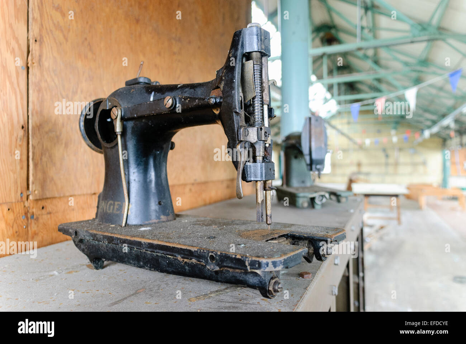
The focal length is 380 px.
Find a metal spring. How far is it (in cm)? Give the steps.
Pixel: (257, 88)
Edges: (256, 51), (258, 125)
Size in pixels = √((258 - 256)² + (125 - 51)²) = 74 px
Physical size ≈ 9.5 cm
Depth = focal length · physical size / size in pixels = 380 · 9.5 / 74 = 48.8 cm
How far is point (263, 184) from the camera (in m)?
0.476
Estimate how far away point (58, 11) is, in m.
0.695
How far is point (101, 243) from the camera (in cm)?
51.0
